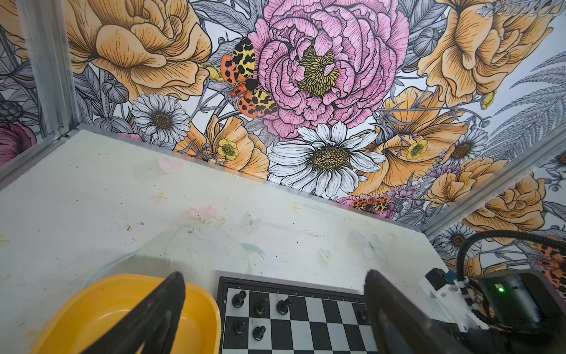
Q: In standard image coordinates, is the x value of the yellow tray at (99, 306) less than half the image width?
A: yes
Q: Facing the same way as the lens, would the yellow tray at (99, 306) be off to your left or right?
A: left
